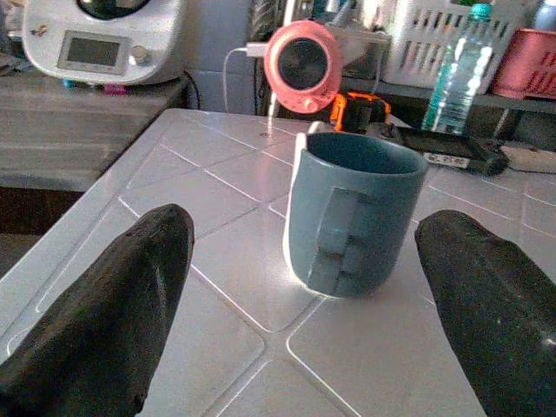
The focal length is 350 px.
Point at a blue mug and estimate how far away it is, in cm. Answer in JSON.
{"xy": [352, 213], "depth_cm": 19.2}
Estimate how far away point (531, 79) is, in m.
0.670
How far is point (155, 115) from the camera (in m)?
0.580
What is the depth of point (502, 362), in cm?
6.5
